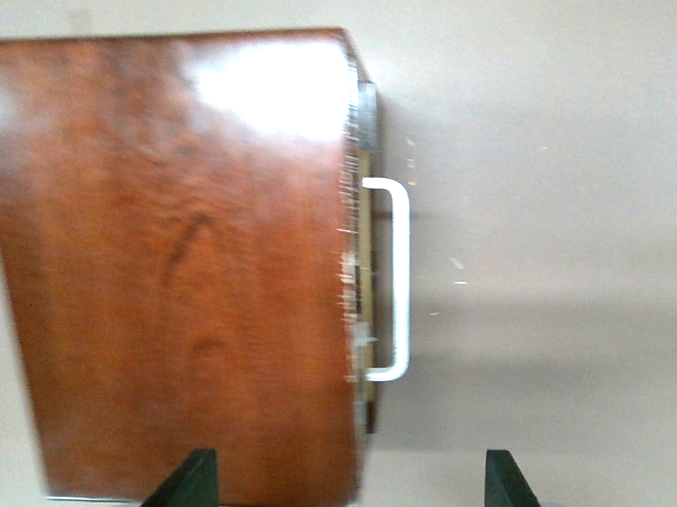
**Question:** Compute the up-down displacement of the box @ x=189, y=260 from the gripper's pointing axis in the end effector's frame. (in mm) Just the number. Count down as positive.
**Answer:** -68

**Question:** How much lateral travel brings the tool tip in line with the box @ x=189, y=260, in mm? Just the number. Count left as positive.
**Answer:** 124

